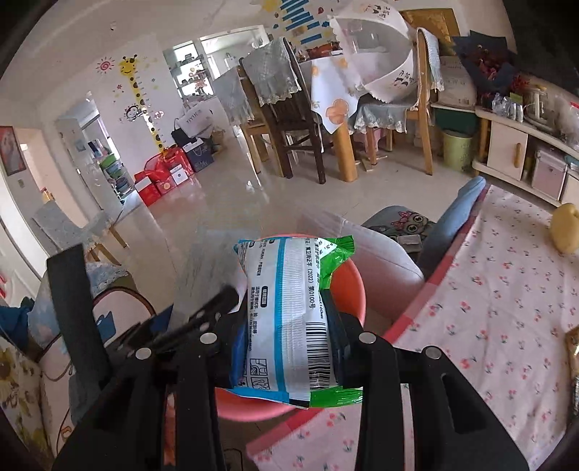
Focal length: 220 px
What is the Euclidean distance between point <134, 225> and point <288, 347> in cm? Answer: Looks like 273 centimetres.
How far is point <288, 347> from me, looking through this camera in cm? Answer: Approximately 9 centimetres.
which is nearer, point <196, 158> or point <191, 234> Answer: Point <191, 234> is closer to the camera.
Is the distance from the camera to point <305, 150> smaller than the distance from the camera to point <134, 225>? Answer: Yes
